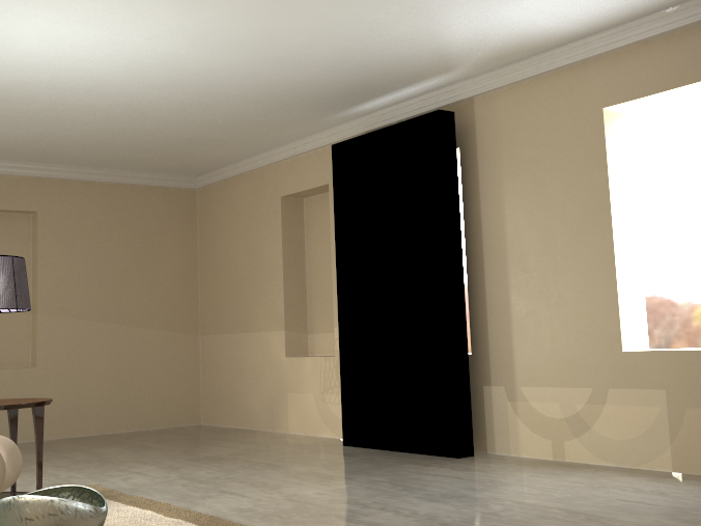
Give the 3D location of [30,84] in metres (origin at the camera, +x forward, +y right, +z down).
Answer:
(5.62, -1.97, -1.10)

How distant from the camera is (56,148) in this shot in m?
7.45

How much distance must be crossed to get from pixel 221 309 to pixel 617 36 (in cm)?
473

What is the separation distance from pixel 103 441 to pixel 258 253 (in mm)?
1988

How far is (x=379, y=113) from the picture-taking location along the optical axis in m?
6.58

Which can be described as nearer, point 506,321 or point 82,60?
point 82,60

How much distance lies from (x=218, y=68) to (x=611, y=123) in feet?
7.57

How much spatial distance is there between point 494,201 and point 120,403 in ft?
13.9

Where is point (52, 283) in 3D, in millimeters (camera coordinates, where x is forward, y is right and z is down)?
(7998, -2581, 176)

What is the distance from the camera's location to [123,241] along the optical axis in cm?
842

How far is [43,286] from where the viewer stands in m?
7.95

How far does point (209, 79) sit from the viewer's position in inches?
222

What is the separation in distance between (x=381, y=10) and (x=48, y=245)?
4556mm

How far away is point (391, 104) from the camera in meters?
6.42

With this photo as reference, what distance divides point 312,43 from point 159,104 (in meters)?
1.60

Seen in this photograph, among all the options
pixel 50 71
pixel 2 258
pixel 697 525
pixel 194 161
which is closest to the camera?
pixel 697 525

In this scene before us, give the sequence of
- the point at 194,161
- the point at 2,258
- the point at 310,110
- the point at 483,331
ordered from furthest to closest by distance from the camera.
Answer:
the point at 194,161 → the point at 310,110 → the point at 483,331 → the point at 2,258

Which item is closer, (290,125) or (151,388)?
(290,125)

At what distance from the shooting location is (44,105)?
6107 millimetres

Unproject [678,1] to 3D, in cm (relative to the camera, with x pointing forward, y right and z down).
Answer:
(459, 167, -133)

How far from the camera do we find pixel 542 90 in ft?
17.7

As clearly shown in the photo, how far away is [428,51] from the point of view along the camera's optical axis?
17.2 feet
